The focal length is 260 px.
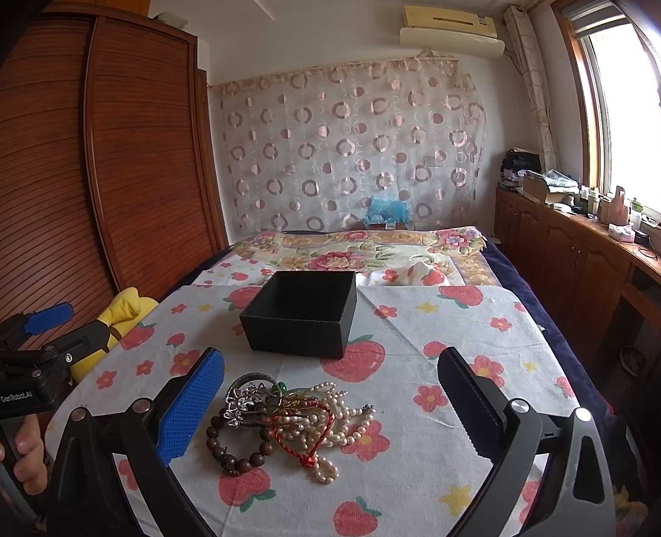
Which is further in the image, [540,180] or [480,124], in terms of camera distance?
[480,124]

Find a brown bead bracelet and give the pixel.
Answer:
[235,448]

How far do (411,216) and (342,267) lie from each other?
1.166m

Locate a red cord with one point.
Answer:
[316,429]

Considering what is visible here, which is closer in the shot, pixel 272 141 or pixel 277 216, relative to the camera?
pixel 272 141

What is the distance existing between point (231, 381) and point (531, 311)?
94.2 centimetres

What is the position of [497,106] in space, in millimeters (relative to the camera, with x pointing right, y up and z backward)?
(1392, 1380, -1557)

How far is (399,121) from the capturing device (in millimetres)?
1815

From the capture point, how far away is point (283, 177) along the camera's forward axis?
84.64 inches

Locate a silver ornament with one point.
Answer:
[244,399]

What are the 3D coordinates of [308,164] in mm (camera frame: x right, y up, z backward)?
(-187, 868, -2074)

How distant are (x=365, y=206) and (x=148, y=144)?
171.1cm

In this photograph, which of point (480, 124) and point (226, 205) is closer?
point (480, 124)

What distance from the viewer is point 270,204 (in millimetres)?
2271

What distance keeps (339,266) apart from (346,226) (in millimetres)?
1108

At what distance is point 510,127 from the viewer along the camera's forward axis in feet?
5.251

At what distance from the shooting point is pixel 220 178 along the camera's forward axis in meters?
2.218

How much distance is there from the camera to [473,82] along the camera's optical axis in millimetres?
1519

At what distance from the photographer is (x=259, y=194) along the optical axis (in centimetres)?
224.3

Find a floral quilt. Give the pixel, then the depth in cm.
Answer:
[354,250], 136.9 cm

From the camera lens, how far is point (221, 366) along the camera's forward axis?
102mm

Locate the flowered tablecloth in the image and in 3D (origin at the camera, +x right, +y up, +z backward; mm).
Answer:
(418, 480), at (72, -173, -153)
